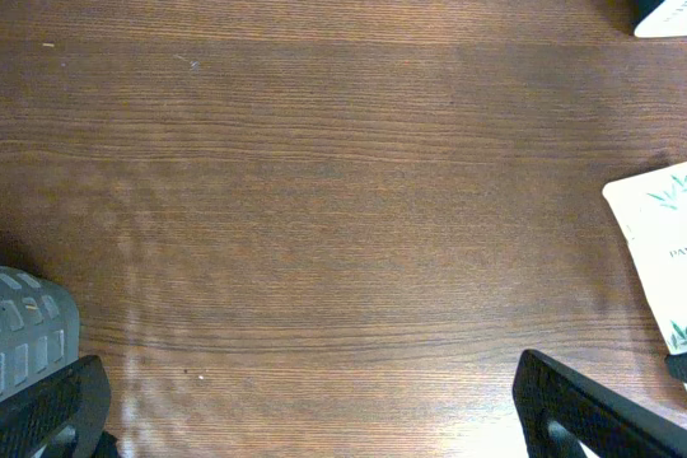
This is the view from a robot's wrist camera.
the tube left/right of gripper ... right
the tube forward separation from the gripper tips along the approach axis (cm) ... 26.2
